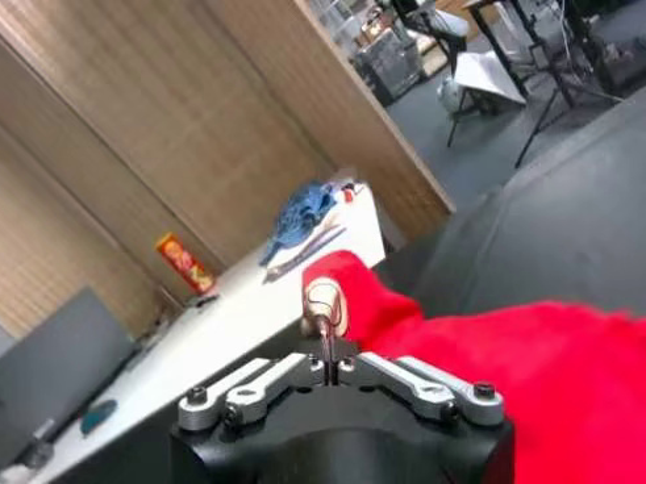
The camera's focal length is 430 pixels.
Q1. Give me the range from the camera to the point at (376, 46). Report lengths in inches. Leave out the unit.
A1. 233.0

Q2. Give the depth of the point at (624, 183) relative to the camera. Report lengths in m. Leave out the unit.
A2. 0.430

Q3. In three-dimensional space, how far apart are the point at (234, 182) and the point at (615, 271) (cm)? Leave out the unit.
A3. 119.1

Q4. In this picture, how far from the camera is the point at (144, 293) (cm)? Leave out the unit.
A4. 166.4

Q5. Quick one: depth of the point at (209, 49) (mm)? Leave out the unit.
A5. 1268

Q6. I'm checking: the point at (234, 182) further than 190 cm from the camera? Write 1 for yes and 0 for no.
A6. 0

